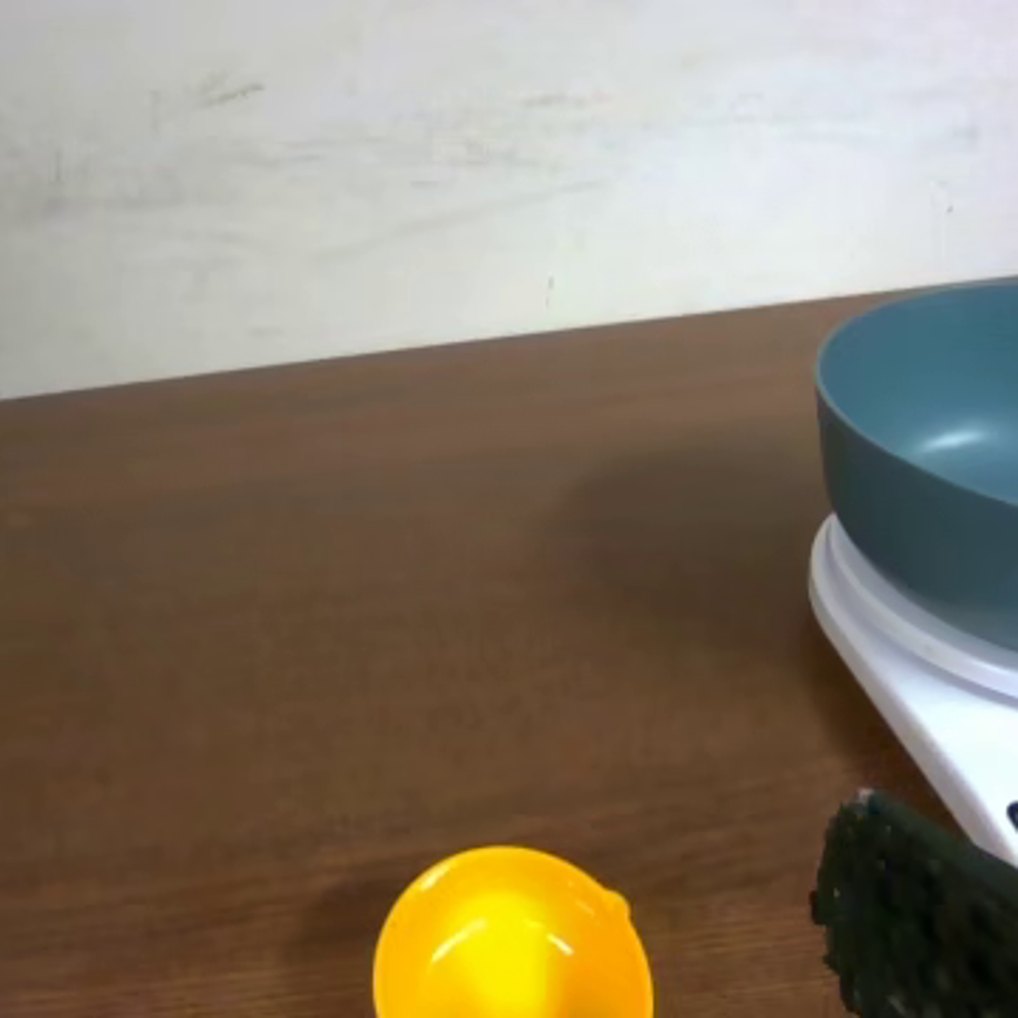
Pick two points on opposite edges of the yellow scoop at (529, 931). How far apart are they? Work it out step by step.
Actual span ~ 6.1 cm
Endpoints: (383, 931), (634, 931)
Span in the image = 634 - 383 = 251 px
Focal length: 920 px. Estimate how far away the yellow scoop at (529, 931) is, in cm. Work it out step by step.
Distance from the camera = focal length * actual span / span in the image = 920 * 6.1 / 251 = 22.4 cm
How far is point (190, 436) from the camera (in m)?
0.537
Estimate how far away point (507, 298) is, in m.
0.605
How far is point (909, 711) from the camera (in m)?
0.281
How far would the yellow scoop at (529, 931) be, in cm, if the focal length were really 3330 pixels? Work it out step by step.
Distance from the camera = focal length * actual span / span in the image = 3330 * 6.1 / 251 = 80.9 cm
